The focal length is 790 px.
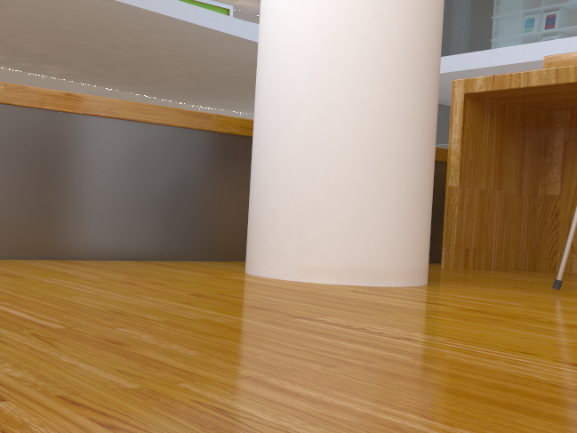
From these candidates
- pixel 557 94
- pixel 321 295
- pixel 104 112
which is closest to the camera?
pixel 321 295

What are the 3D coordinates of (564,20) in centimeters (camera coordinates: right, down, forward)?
(321, -229, 936)

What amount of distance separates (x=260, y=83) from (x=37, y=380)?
128cm

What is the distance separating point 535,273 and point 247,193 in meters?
0.98

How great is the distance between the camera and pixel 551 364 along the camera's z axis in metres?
0.83

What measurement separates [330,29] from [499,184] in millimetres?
1181

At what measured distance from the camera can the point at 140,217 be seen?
2.06 metres

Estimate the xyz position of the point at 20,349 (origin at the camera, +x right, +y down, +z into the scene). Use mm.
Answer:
(-251, 124, 725)

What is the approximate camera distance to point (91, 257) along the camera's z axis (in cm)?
197

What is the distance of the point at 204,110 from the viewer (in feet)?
49.9

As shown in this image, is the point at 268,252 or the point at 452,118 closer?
the point at 268,252

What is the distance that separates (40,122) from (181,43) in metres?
8.89

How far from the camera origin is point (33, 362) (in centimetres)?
67

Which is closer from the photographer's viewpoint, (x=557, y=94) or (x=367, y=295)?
(x=367, y=295)

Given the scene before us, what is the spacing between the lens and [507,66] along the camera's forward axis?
990 centimetres

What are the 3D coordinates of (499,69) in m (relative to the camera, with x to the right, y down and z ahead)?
(2.67, -1.86, 10.15)

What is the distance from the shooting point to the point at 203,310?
109cm

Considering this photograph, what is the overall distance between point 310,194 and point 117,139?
0.60m

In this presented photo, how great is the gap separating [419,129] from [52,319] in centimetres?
103

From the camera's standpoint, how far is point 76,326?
883mm

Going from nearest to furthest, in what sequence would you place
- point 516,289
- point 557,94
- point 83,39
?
point 516,289 → point 557,94 → point 83,39

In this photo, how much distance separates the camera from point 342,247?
1663 millimetres

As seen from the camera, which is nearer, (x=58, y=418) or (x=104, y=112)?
(x=58, y=418)
